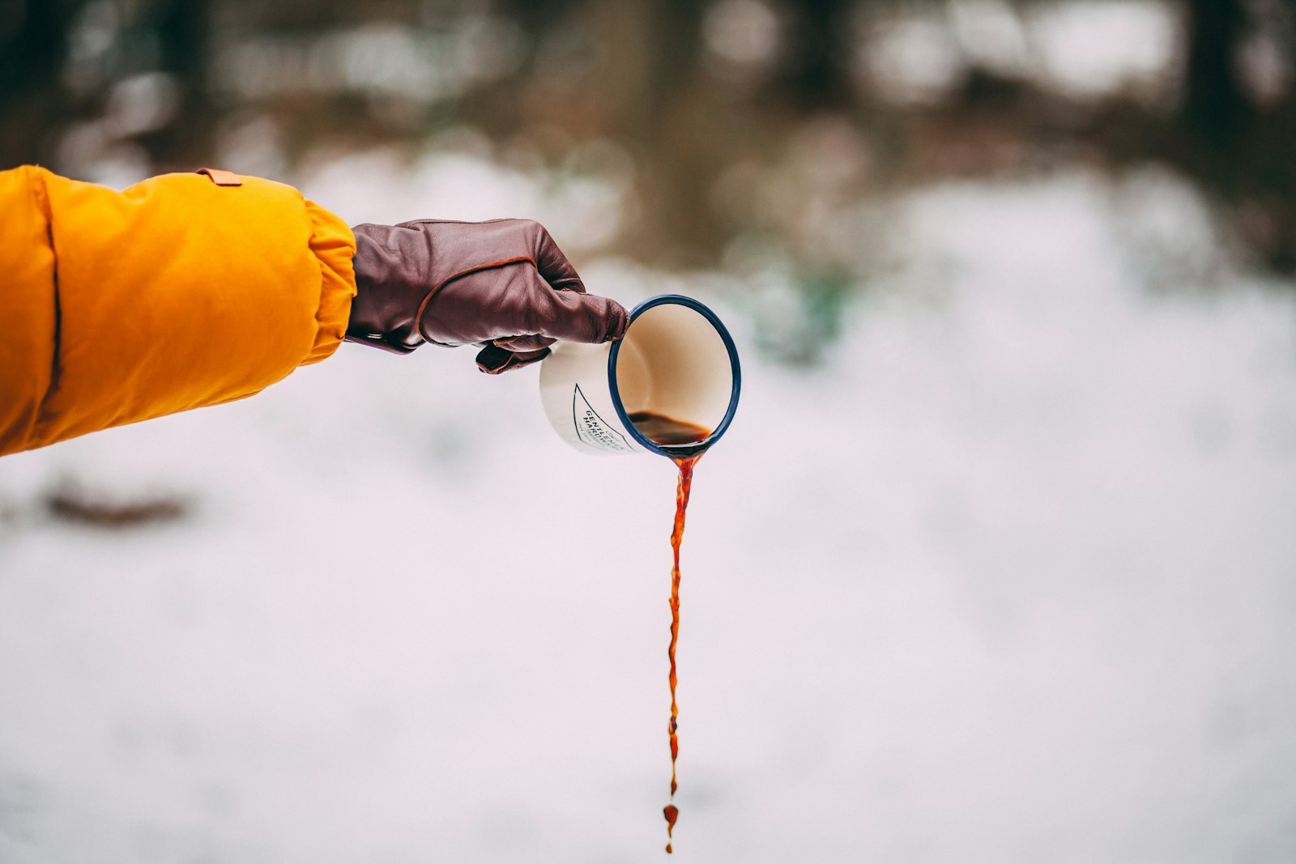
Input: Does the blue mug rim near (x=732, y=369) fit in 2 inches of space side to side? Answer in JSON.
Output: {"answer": false}
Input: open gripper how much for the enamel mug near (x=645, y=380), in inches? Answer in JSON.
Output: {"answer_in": 3}
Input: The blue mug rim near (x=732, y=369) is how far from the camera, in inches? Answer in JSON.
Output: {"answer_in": 24}
